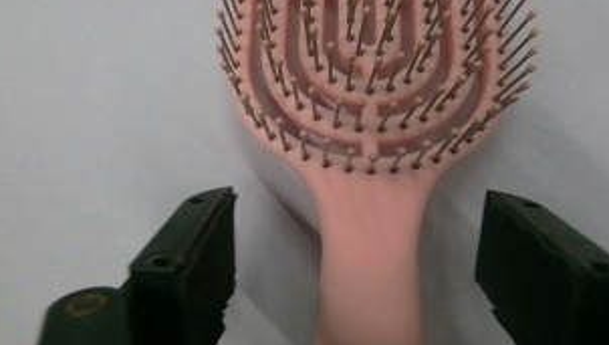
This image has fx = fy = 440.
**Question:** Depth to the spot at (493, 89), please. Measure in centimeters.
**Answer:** 10.2 cm

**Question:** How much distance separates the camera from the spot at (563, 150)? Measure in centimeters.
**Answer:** 10.9 cm

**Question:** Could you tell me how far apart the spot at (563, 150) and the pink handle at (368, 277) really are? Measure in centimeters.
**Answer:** 6.4 cm

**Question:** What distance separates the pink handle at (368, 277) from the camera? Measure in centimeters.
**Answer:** 8.6 cm

